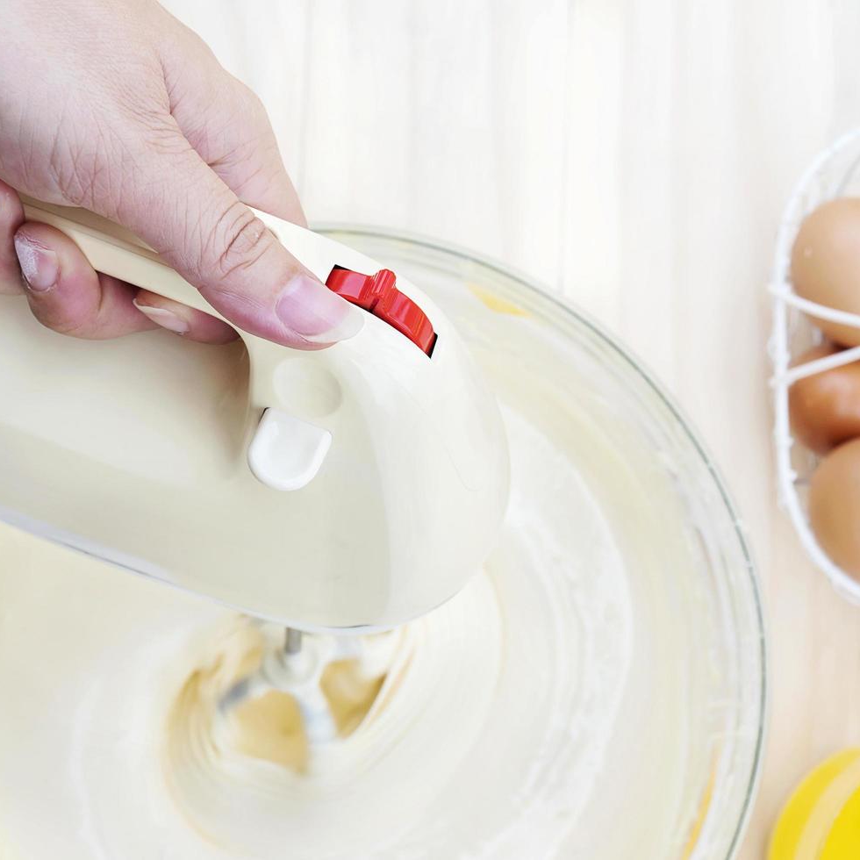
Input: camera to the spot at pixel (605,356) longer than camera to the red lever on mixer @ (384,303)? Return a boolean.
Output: true
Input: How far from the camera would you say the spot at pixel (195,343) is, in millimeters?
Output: 376 millimeters
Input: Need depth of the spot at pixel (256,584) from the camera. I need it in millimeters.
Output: 369 millimeters
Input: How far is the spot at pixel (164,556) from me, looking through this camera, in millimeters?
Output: 374 millimeters
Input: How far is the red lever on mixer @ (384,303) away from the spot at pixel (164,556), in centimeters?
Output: 9.6 centimeters
